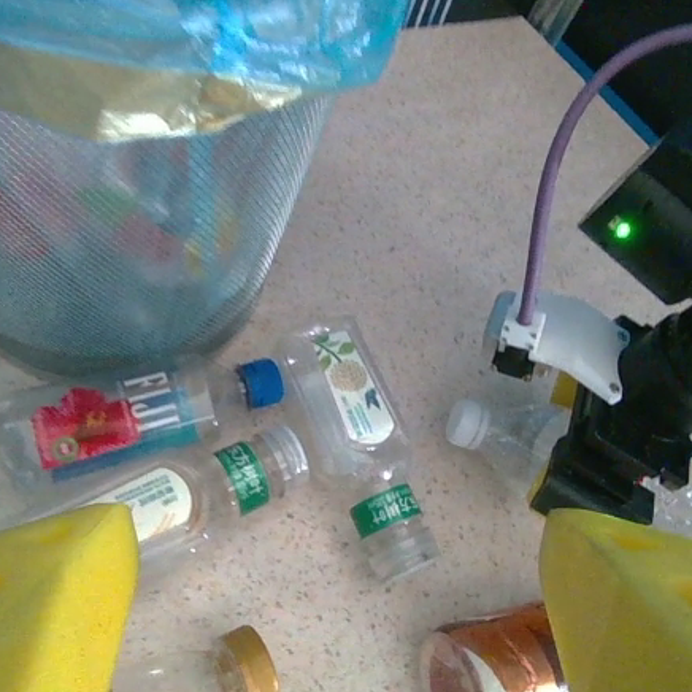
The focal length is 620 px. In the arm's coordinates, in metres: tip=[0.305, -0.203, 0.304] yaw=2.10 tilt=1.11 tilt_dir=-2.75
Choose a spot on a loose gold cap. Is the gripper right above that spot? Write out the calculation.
Loose gold cap: at (246, 661)
Spot straight below the gripper: (191, 687)
Offset right in the image: about 0.023 m
Offset up in the image: about 0.009 m
Image right, in the arm's axes = (cos(yaw), sin(yaw)) = (cos(2.10), sin(2.10)) = (-0.505, 0.863)
Image up, in the arm's axes = (-sin(yaw), cos(yaw)) = (-0.863, -0.505)
Move = offset right * image right + offset up * image up = 0.023 * (-0.505, 0.863) + 0.009 * (-0.863, -0.505) = (-0.019, 0.015) m
Target = tip + move = (0.305, -0.203) + (-0.019, 0.015) = (0.286, -0.188) m
Distance to move = sqrt((-0.019)^2 + 0.015^2) = 0.024 m
Lined up (within 0.02 m)? 0.024 >= 0.02, so no
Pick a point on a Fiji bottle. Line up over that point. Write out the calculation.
Fiji bottle: at (115, 424)
Spot straight below the gripper: (191, 687)
Offset right in the image: about -0.062 m
Offset up in the image: about 0.117 m
Image right, in the arm's axes = (cos(yaw), sin(yaw)) = (cos(2.10), sin(2.10)) = (-0.505, 0.863)
Image up, in the arm's axes = (-sin(yaw), cos(yaw)) = (-0.863, -0.505)
Move = offset right * image right + offset up * image up = -0.062 * (-0.505, 0.863) + 0.117 * (-0.863, -0.505) = (-0.070, -0.113) m
Target = tip + move = (0.305, -0.203) + (-0.070, -0.113) = (0.235, -0.316) m
Distance to move = sqrt((-0.070)^2 + (-0.113)^2) = 0.133 m
Already lined up (within 0.02 m)? 0.133 >= 0.02, so no
